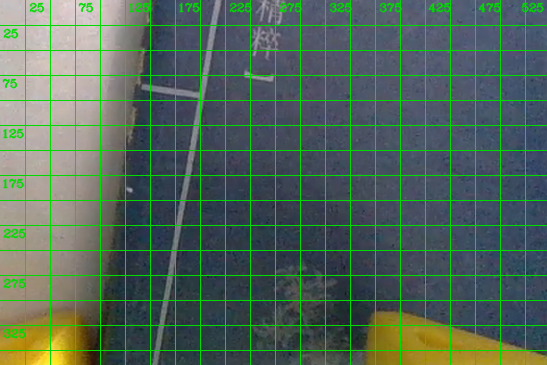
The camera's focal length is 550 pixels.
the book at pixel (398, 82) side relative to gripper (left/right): Right.
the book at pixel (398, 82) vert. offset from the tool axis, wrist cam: 4 centimeters up.
